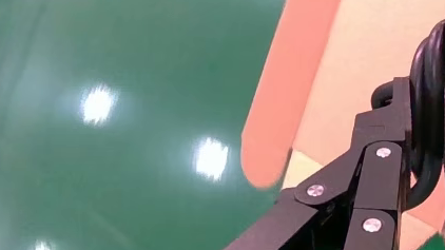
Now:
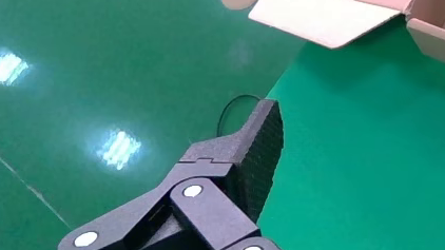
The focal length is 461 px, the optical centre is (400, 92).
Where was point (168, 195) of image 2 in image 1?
on the gripper
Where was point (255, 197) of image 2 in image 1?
on the gripper
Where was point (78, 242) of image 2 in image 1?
on the gripper
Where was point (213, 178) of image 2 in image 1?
on the gripper
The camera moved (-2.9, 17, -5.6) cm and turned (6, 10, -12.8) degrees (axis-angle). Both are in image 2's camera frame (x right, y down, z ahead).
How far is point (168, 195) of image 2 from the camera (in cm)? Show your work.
Match in image 1: it moves with the camera, so can't triangulate
Depth by eye: about 10.7 cm
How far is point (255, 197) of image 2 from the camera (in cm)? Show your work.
Match in image 1: it moves with the camera, so can't triangulate
Depth by eye: about 12.8 cm
